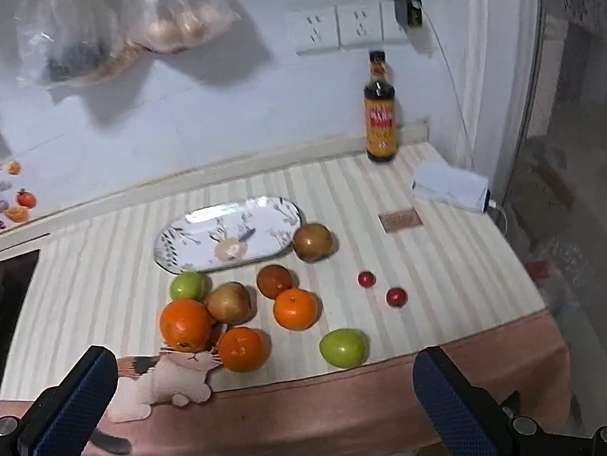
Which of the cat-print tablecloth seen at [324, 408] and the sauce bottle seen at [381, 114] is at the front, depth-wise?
the cat-print tablecloth
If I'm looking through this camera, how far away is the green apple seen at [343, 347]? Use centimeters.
43.5 cm
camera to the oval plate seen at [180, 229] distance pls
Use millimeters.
679 mm
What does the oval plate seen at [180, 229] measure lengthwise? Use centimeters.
27.9 cm
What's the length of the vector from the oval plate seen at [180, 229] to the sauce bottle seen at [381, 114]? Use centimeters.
44.8 cm
